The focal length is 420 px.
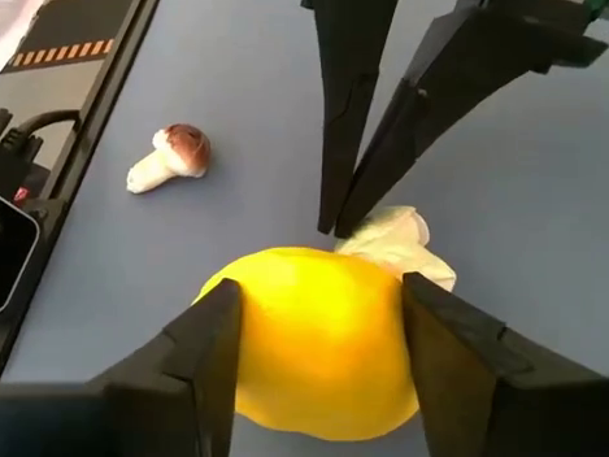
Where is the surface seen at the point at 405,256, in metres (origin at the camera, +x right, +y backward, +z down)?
(0.028, -0.123, 0.008)

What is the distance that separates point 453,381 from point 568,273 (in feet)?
0.243

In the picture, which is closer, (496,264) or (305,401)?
(305,401)

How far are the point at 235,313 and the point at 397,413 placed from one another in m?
0.044

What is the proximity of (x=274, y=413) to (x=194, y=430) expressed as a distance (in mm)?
35

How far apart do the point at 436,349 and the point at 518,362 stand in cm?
1.7

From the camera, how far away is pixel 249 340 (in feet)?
0.306

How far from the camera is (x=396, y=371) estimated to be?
0.094 metres

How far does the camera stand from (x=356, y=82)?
0.362 feet

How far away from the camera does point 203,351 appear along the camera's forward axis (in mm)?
71

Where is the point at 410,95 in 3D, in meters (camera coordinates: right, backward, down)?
(0.027, -0.112, -0.035)

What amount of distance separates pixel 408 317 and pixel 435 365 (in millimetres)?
17

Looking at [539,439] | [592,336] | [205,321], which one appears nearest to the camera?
[539,439]

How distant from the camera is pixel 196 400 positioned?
0.225 feet

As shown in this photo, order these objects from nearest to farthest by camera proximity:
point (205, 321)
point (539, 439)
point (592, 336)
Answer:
point (539, 439) → point (205, 321) → point (592, 336)

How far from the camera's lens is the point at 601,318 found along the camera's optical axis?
4.73 inches

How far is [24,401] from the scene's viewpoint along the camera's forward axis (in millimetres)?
35

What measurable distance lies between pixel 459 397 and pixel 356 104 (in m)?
0.075

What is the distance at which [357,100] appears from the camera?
0.113 metres

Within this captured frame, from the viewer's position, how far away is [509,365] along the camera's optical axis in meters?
0.065

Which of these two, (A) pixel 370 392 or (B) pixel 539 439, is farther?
(A) pixel 370 392

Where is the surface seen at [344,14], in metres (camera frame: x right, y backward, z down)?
(0.009, -0.100, -0.051)
